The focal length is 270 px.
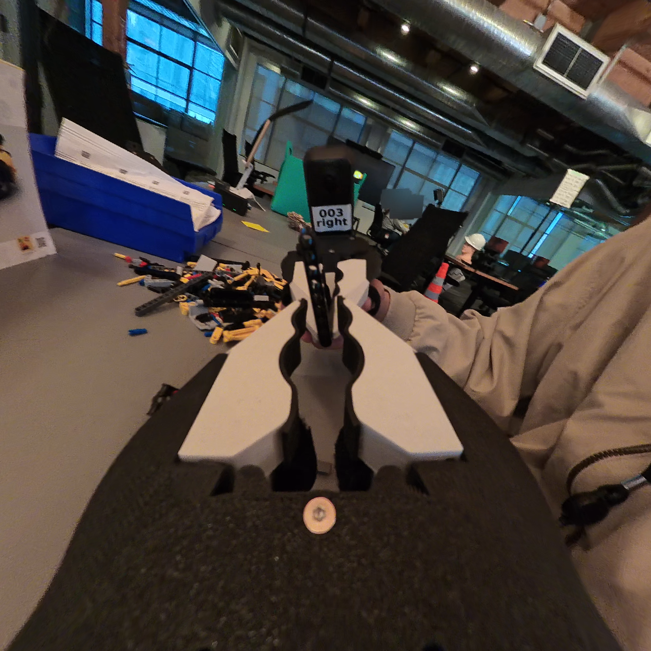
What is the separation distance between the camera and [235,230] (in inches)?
31.02

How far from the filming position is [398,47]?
13.235 ft

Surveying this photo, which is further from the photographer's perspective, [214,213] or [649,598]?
[214,213]

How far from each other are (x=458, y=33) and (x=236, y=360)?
4.174 m

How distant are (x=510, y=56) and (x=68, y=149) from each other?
4.037 metres

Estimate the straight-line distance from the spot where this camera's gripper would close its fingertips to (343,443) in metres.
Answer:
0.165

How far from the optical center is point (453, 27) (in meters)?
2.687

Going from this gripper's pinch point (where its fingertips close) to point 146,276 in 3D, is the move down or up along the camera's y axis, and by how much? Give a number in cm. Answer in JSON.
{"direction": "up", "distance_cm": 5.2}

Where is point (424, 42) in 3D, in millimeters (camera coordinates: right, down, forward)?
(1399, -3991, 3852)

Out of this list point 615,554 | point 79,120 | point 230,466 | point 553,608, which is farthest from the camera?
point 79,120

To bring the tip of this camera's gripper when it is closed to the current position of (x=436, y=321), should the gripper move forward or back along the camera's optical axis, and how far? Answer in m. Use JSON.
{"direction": "forward", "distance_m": 0.234}

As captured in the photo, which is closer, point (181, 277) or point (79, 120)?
point (181, 277)

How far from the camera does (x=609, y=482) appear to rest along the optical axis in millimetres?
227

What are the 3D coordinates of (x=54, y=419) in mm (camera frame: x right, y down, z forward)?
(-187, 65, 189)

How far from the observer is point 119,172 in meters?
0.527

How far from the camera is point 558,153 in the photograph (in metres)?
4.469

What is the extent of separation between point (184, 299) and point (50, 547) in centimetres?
27.2

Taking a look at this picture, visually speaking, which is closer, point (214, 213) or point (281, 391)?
point (281, 391)

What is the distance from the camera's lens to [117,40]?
2.978 metres

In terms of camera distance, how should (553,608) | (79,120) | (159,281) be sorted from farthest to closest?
(79,120), (159,281), (553,608)

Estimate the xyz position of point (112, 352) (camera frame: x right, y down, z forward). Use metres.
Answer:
(-0.200, 0.025, 0.256)

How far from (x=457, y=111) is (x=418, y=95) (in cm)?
67.1

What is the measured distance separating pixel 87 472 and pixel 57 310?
19.3cm

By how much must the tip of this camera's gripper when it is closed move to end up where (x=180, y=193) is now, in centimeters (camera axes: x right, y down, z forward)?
(-29.3, -25.3, 40.0)

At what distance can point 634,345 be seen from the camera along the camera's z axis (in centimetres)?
25.5

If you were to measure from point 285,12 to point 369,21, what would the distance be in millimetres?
1202

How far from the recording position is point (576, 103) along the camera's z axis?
9.808ft
